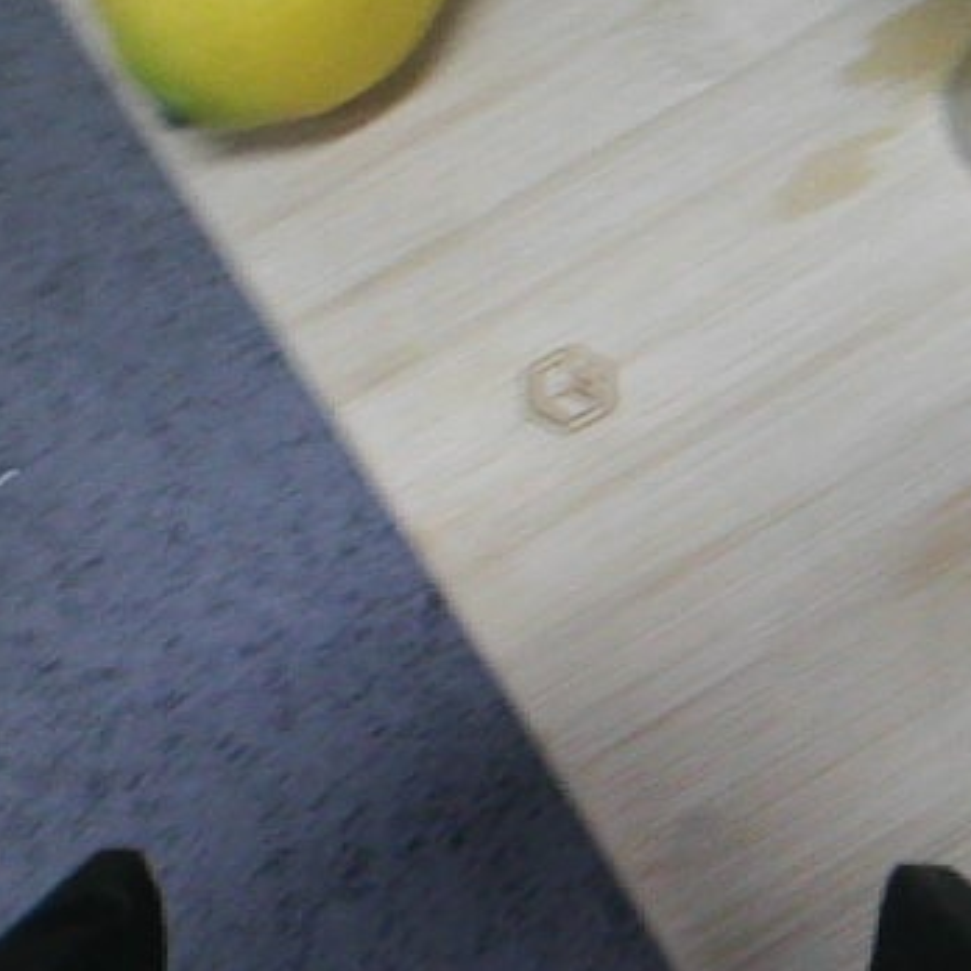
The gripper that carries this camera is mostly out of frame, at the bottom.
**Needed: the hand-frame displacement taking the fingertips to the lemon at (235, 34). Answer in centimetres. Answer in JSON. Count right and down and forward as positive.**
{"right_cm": -4.6, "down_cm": -7.3, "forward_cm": 15.0}

